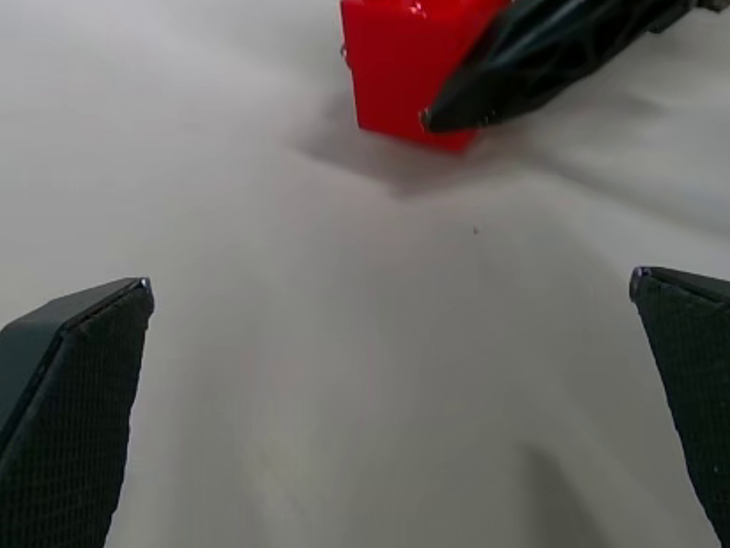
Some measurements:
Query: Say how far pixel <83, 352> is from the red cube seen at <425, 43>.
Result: 11.2 centimetres
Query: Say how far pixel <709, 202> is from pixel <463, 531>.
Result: 10.4 centimetres
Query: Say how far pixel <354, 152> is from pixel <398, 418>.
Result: 8.5 centimetres
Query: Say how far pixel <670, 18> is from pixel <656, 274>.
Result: 10.5 centimetres
